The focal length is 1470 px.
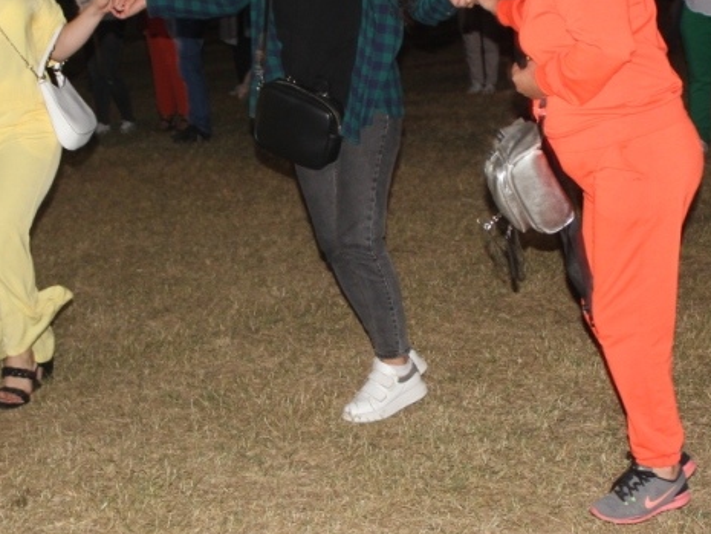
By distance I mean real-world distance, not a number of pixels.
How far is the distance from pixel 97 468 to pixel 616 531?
1899 millimetres

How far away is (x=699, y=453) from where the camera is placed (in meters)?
5.14

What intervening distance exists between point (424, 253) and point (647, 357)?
398 cm

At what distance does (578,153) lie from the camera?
431 cm

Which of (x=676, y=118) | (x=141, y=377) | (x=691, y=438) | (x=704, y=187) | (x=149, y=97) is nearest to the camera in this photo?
(x=676, y=118)

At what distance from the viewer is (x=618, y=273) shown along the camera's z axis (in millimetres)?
4293

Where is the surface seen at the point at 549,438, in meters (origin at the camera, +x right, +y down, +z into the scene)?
(0.71, 0.63, 5.35)

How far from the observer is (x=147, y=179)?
11138 millimetres

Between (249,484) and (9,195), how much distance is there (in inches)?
61.6

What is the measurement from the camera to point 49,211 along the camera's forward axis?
10019 millimetres

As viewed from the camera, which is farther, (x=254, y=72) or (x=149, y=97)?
(x=149, y=97)

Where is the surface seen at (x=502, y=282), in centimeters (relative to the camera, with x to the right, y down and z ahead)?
(75, 8, 751)

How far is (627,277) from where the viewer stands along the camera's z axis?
4.29m

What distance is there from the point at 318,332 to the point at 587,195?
2.72m

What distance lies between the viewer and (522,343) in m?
6.52

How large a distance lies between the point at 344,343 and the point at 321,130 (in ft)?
5.79

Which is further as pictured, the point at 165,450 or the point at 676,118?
the point at 165,450

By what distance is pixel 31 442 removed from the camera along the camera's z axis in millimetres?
5572

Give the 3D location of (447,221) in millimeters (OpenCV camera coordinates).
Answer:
(570, -285, 9112)

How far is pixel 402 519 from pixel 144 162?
7669 mm

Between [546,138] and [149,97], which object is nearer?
[546,138]

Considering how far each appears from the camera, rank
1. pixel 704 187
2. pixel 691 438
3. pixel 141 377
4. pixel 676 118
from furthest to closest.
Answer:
pixel 704 187, pixel 141 377, pixel 691 438, pixel 676 118

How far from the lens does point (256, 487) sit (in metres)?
5.04
